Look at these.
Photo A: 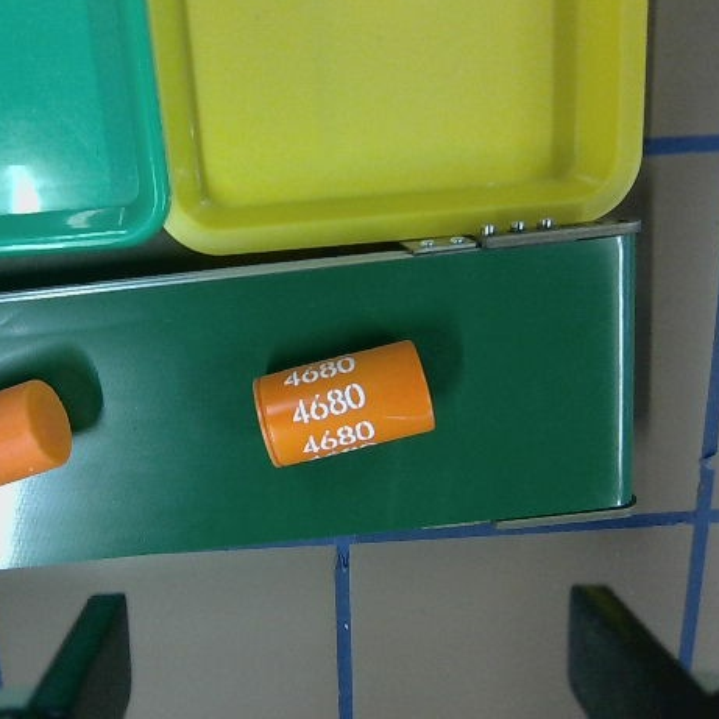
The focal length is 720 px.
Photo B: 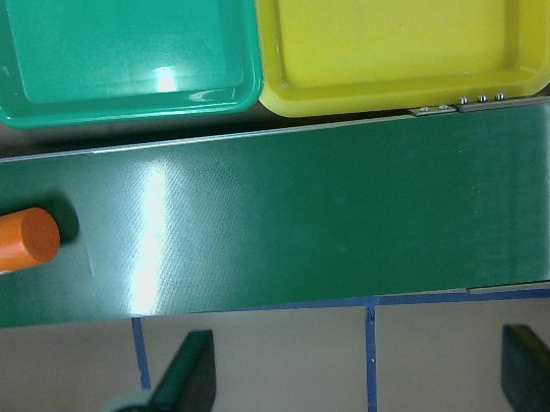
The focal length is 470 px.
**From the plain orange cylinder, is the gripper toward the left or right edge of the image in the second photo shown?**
right

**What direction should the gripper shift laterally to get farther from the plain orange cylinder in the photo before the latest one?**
right

